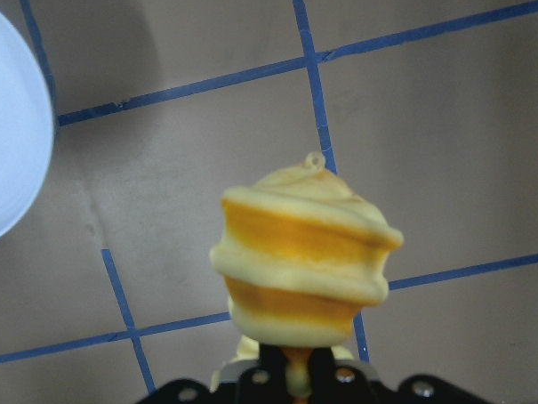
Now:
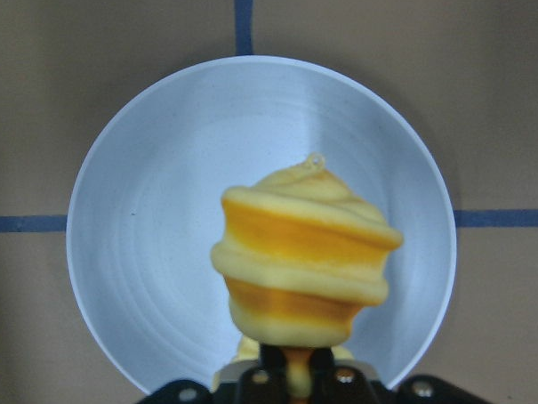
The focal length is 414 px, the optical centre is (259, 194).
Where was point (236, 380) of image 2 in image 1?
on the gripper
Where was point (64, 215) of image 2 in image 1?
out of view
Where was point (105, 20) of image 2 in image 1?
out of view
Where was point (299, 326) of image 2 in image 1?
moved
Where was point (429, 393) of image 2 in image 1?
on the gripper
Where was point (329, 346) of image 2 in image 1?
on the gripper
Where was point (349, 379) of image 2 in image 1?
on the gripper
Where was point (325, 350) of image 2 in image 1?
on the gripper
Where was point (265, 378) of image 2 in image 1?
on the gripper
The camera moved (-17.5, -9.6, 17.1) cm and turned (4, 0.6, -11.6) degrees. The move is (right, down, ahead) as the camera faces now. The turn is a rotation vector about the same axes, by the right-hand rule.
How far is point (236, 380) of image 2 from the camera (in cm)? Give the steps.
Same point in image 1: it moves with the camera, so can't triangulate
Estimated depth: about 12.1 cm
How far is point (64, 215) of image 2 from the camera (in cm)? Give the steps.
Same point in image 1: out of view, so can't triangulate
Estimated depth: about 24.4 cm
